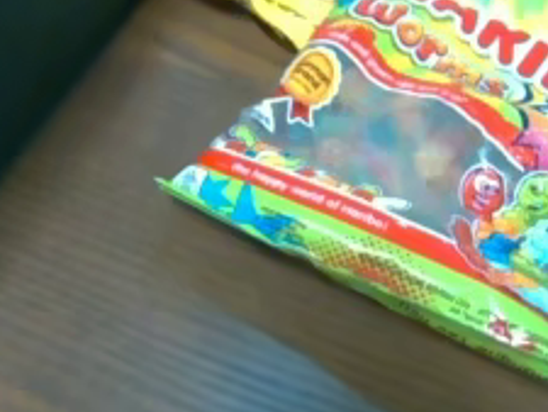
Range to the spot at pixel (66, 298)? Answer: 23.5 centimeters.
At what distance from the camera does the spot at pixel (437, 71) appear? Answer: 29.5 centimeters.
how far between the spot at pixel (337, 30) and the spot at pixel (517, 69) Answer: 6.8 centimeters.
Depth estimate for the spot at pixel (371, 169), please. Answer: 26.3 centimeters.
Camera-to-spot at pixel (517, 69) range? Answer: 30.9 centimeters.
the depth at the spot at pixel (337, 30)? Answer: 29.5 centimeters.
